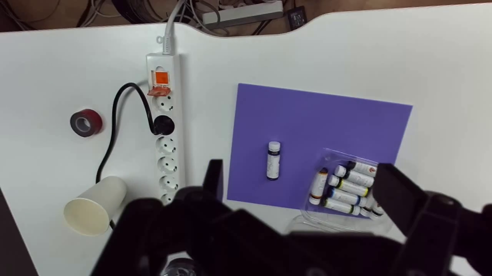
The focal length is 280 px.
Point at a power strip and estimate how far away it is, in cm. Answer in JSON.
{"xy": [168, 155], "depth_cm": 55.2}
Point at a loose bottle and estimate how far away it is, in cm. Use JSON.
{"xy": [273, 165], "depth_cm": 55.5}
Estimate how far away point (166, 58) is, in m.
0.48
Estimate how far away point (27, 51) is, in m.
0.53
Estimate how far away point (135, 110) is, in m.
0.56
